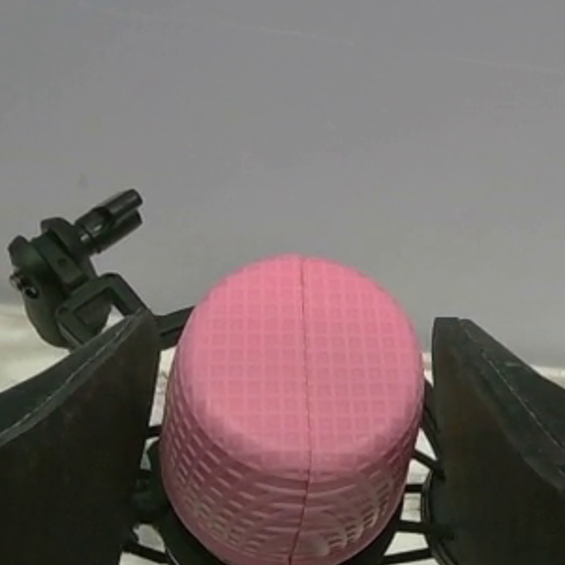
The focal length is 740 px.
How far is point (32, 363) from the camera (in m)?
0.448
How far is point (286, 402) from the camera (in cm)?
10.0
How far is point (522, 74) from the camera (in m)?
0.283
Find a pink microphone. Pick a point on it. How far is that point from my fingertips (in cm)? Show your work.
Where the fingertips would meet: pixel (300, 338), depth ≈ 14.9 cm
Pink microphone: pixel (295, 381), depth ≈ 10.1 cm
Forward = object depth - fingertip depth = 10.1 - 14.9 = -4.8 cm
Right of the fingertips ≈ 0.1 cm
Down from the fingertips ≈ 0.0 cm
Straight-line distance = √(forward² + right² + down²) = √((-4.8)² + 0.1² + 0.0²) = 4.8 cm
